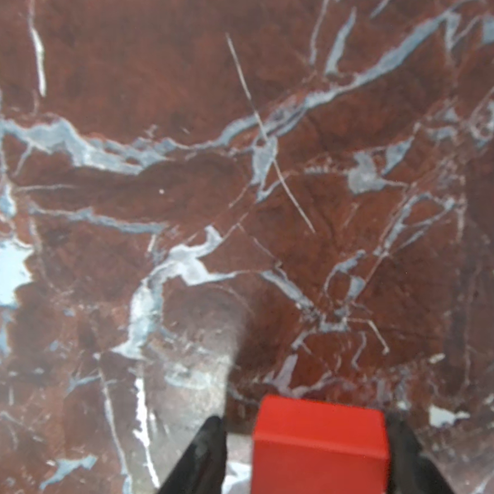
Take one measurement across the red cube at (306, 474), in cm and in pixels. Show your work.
True size: about 3.0 cm
Edges: (251, 472), (386, 479)
Size in pixels = sqrt((386 - 251)^2 + (479 - 472)^2) = 135 px
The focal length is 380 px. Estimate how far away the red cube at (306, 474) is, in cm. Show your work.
Depth = focal length * true size / size in pixels = 380 * 3.0 / 135 = 8.4 cm
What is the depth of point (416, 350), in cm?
9.2
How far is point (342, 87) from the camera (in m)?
0.08
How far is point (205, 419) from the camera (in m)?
0.10
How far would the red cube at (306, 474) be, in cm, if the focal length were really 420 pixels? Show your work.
Depth = focal length * true size / size in pixels = 420 * 3.0 / 135 = 9.3 cm
